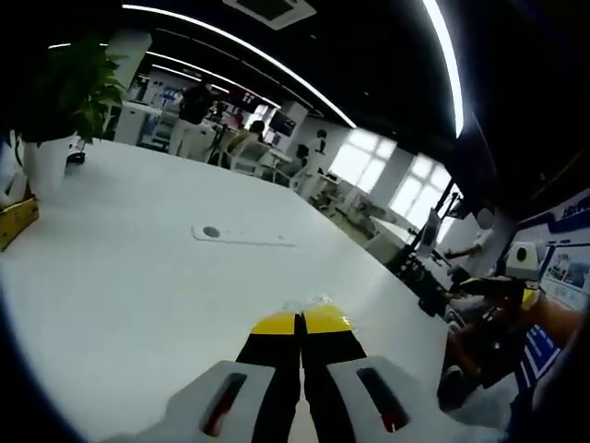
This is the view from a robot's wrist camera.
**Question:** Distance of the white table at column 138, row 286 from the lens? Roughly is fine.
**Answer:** about 19 centimeters

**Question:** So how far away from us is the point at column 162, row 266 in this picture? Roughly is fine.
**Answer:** about 25 centimeters

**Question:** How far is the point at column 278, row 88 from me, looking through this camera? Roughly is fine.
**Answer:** about 541 centimeters

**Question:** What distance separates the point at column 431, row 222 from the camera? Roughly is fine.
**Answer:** about 82 centimeters

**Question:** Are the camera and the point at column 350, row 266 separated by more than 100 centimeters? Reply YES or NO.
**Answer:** NO

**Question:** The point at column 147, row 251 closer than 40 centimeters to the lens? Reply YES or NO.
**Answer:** YES

